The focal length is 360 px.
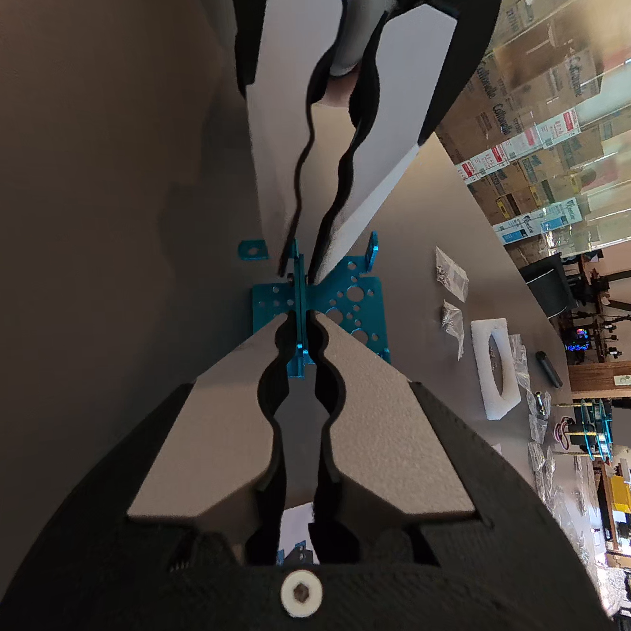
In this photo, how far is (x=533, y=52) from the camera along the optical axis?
7.740 ft

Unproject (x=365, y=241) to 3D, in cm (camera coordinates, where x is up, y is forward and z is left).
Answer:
(5.4, 27.6, -3.7)

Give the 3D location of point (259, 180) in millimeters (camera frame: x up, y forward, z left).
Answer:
(49, 135, 21)

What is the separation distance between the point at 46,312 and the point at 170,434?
0.230 ft

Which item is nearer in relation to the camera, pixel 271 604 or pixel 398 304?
pixel 271 604

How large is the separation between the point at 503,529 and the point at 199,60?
0.226 meters

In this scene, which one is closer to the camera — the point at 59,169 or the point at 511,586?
the point at 511,586

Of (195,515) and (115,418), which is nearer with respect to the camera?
(195,515)

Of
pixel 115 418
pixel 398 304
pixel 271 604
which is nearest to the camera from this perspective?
pixel 271 604

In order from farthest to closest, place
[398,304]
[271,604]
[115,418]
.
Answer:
[398,304] → [115,418] → [271,604]

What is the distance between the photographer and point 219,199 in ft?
0.583

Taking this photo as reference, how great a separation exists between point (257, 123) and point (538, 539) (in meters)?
0.138

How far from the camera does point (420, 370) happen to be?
0.997 feet

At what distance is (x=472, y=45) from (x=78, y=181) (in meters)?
0.147

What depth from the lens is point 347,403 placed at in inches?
3.44

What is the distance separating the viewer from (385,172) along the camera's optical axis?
0.136 meters

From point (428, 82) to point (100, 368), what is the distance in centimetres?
15.3

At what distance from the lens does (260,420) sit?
0.081 meters

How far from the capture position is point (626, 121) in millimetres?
2685

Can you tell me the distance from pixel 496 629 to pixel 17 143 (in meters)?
0.172

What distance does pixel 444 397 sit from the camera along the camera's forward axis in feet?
1.087

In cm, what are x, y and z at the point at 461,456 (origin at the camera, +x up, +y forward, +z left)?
(-3.0, 7.3, -3.1)

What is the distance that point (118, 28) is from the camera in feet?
0.516
